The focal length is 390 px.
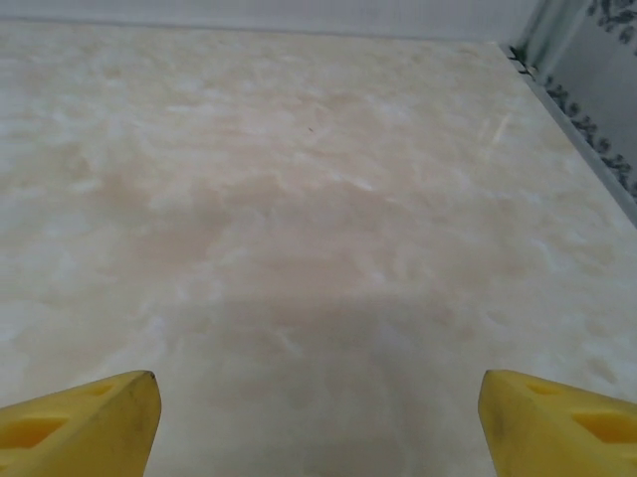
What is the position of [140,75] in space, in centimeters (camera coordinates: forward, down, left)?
(31.9, -13.8, 14.6)

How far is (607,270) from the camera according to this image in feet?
0.778

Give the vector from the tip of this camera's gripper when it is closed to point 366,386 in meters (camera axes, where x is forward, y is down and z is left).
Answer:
(0.087, 0.031, -0.022)

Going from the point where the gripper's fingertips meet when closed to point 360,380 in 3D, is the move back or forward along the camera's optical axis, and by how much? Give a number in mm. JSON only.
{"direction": "forward", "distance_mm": 89}

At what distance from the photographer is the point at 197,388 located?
17.3 centimetres

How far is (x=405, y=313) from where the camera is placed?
206mm

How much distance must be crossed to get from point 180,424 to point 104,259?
0.099 m

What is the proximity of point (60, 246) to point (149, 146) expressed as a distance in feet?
0.301

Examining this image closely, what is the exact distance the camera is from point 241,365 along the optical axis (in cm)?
18.1

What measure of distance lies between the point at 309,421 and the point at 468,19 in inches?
17.74

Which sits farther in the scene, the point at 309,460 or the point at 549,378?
the point at 549,378

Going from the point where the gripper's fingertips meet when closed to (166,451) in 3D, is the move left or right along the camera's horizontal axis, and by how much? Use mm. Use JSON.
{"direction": "left", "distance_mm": 62}

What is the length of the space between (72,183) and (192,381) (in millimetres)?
153

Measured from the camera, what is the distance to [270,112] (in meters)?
0.303

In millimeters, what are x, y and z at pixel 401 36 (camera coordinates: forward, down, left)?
(433, -230, -92)

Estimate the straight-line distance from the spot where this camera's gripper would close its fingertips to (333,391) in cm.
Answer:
9.1

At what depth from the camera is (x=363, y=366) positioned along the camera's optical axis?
18.6 centimetres

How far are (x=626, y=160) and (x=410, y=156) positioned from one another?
0.733 feet

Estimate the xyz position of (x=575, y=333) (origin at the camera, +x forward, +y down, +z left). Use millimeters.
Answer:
(208, 49, -138)

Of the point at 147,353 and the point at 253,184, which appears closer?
the point at 147,353

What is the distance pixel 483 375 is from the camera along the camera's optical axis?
18.9 centimetres

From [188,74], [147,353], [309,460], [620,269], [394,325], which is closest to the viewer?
[309,460]

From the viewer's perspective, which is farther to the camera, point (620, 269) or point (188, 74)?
point (188, 74)

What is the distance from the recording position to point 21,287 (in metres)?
0.194

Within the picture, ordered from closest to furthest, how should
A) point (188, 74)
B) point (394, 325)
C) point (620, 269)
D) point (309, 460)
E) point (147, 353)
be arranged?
point (309, 460) → point (147, 353) → point (394, 325) → point (620, 269) → point (188, 74)

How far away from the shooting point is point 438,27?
0.432m

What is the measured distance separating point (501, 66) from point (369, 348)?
340 millimetres
